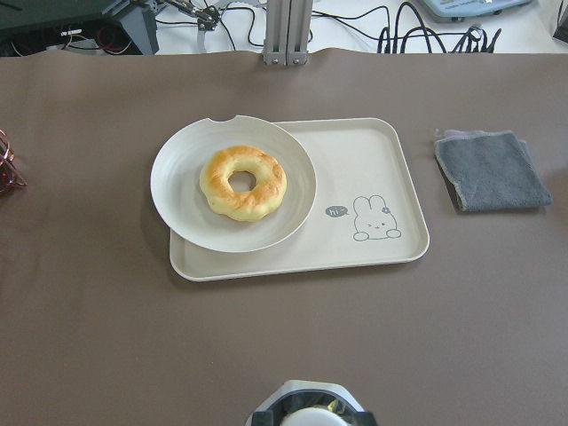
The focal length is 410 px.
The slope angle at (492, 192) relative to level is 1°.
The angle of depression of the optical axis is 61°.
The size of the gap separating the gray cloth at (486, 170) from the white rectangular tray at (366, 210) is 46 mm.
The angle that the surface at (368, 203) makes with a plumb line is 90°.
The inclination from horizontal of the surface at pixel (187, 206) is 10°.
